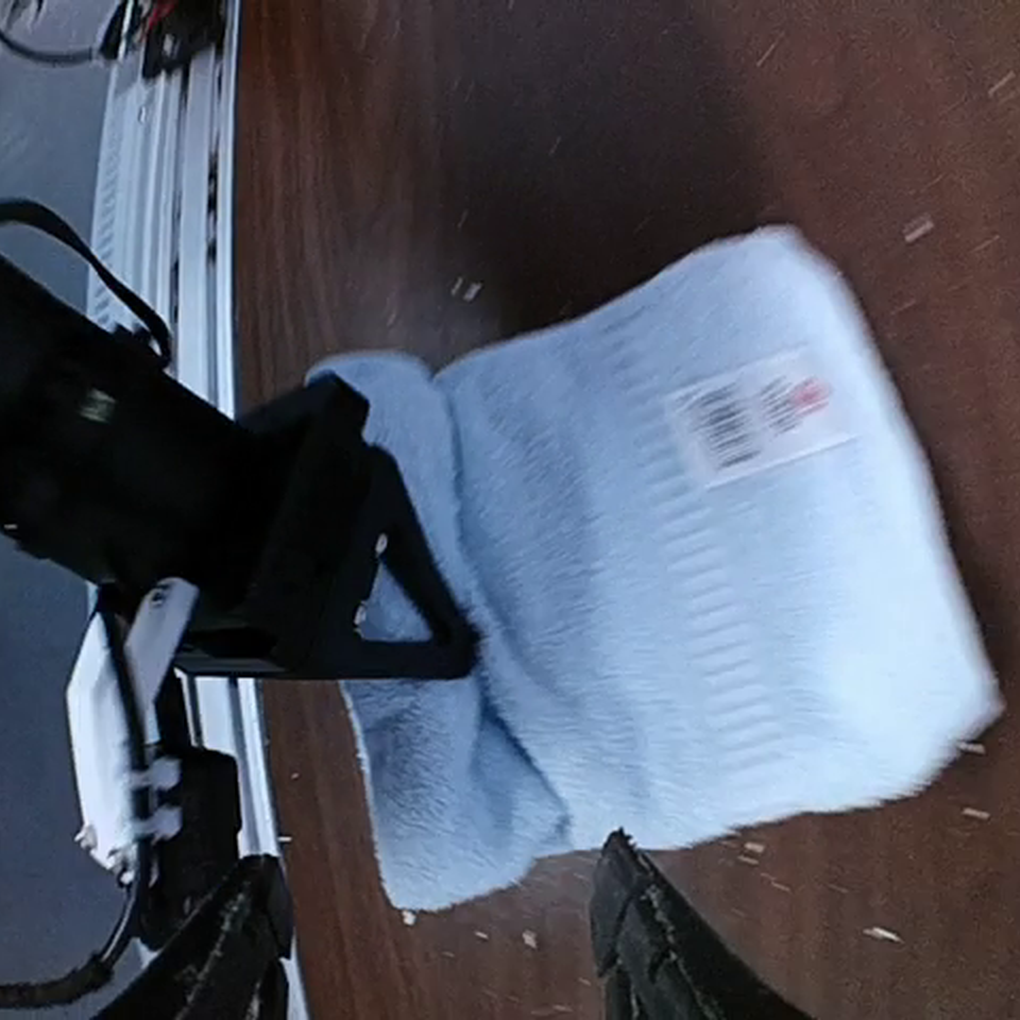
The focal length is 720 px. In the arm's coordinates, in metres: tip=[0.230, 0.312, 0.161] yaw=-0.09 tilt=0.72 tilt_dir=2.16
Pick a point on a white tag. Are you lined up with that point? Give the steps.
White tag: pixel (763, 415)
Spot straight below the gripper: (662, 718)
Error right in the picture ≈ 0.038 m
Error up in the picture ≈ 0.095 m
Picture right, in the arm's axes = (cos(yaw), sin(yaw)) = (cos(-0.09), sin(-0.09)) = (0.996, -0.090)
Picture up, in the arm's axes = (-sin(yaw), cos(yaw)) = (0.090, 0.996)
Move = error right × picture right + error up × picture up = 0.038 × (0.996, -0.090) + 0.095 × (0.090, 0.996) = (0.046, 0.091) m
Goal = tip + move = (0.230, 0.312) + (0.046, 0.091) = (0.276, 0.403) m
Distance to move = √(0.046² + 0.091²) = 0.102 m
Lined up (within 0.02 m)? 0.102 ≥ 0.02, so no
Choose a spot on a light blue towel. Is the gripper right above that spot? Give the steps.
Light blue towel: pixel (672, 494)
Spot straight below the gripper: (662, 718)
Error right in the picture ≈ 0.005 m
Error up in the picture ≈ 0.073 m
Picture right, in the arm's axes = (cos(yaw), sin(yaw)) = (cos(-0.09), sin(-0.09)) = (0.996, -0.090)
Picture up, in the arm's axes = (-sin(yaw), cos(yaw)) = (0.090, 0.996)
Move = error right × picture right + error up × picture up = 0.005 × (0.996, -0.090) + 0.073 × (0.090, 0.996) = (0.012, 0.072) m
Goal = tip + move = (0.230, 0.312) + (0.012, 0.072) = (0.242, 0.384) m
Distance to move = √(0.012² + 0.072²) = 0.073 m
Lined up (within 0.02 m)? 0.073 ≥ 0.02, so no
